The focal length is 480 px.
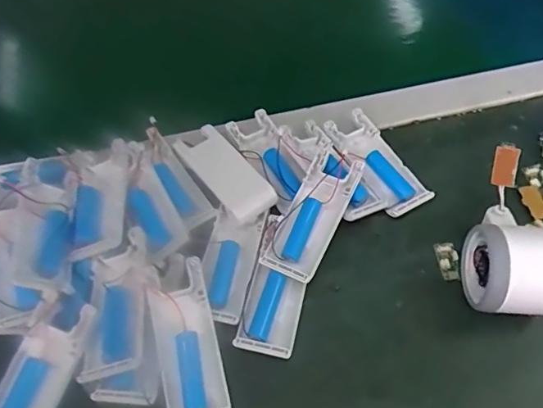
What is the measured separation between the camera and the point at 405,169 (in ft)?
1.324

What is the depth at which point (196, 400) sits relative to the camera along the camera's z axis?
0.302 meters

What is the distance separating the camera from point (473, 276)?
0.339 metres

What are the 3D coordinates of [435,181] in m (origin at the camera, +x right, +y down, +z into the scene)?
(0.135, -0.019, 0.397)

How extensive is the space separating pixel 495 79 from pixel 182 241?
0.327m

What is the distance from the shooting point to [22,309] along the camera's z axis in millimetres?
324

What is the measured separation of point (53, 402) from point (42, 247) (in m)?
0.102

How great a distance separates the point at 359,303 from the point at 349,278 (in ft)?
0.069

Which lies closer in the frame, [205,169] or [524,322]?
[524,322]

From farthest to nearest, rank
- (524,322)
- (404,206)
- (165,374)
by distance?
(404,206), (524,322), (165,374)

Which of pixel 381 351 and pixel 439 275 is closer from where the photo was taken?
pixel 381 351

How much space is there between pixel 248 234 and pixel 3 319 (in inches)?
6.88

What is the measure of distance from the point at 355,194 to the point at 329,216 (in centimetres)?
3.3

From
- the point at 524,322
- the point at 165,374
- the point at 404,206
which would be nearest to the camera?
the point at 165,374

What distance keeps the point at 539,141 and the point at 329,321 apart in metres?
0.249

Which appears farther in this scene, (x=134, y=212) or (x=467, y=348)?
(x=134, y=212)

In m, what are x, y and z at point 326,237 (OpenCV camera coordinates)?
(0.040, 0.024, 0.355)

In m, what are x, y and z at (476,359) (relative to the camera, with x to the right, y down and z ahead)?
(0.137, 0.104, 0.321)

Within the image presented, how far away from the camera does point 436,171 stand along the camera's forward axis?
405 mm

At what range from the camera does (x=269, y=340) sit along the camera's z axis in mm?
322

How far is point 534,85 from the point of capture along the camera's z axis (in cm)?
45.6

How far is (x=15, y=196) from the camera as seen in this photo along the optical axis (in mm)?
361

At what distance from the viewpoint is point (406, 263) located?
36.3 centimetres
